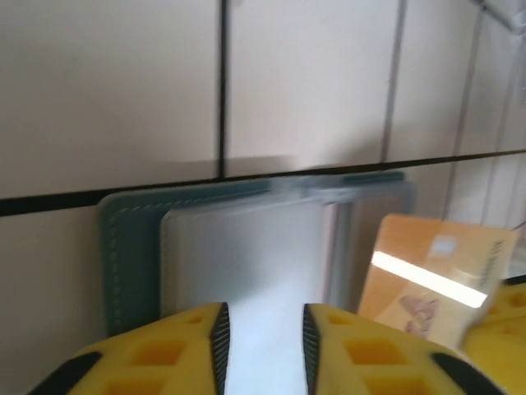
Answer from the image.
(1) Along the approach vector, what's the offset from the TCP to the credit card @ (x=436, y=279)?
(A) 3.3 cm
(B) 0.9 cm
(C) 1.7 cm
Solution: A
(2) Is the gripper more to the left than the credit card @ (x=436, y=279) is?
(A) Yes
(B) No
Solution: A
